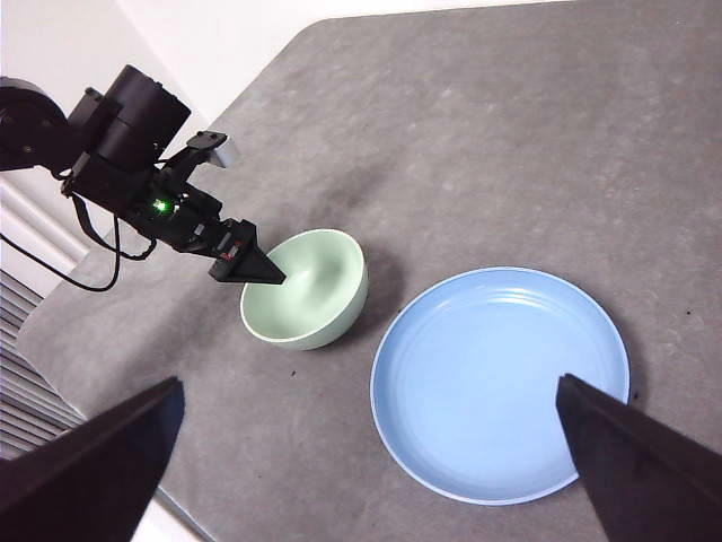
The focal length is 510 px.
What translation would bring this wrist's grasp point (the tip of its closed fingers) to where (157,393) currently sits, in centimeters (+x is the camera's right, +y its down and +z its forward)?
(-4.7, -0.3, -1.2)

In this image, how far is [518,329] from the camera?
432mm

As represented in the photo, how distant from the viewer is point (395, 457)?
1.271ft

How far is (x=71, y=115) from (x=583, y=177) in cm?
45.8

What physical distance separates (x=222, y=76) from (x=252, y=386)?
0.938m

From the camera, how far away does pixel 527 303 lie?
442mm

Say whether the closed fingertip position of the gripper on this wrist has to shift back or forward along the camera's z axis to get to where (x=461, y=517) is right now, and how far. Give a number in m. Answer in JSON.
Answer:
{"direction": "forward", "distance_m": 0.244}

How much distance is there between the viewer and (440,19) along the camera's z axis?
80.6cm

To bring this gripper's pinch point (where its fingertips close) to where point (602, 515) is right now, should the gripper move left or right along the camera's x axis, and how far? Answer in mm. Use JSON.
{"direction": "right", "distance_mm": 46}

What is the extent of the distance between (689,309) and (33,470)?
0.433 meters

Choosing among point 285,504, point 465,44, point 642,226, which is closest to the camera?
point 285,504

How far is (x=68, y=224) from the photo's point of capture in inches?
51.75

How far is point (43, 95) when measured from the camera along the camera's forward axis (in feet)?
1.183

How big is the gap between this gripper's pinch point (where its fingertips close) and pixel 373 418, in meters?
0.303

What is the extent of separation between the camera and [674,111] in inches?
20.28

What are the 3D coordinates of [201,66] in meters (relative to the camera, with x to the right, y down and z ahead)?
(-0.401, -0.485, 1.218)

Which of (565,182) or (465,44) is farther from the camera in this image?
(465,44)

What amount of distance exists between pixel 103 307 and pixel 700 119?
0.731 meters

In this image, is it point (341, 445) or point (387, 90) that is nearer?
point (341, 445)

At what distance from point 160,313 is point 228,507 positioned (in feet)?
0.919

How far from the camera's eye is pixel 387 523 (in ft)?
1.259

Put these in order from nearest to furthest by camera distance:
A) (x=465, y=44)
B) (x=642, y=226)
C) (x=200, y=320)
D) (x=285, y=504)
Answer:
(x=285, y=504) < (x=642, y=226) < (x=200, y=320) < (x=465, y=44)

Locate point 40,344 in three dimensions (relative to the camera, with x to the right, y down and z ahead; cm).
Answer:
(-44.2, 10.1, 68.5)

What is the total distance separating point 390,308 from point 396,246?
0.262 ft

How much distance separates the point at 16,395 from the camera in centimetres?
125.6

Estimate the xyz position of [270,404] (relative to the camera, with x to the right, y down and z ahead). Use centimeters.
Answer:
(-9.6, 13.0, 48.8)

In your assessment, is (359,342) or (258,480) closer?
(258,480)
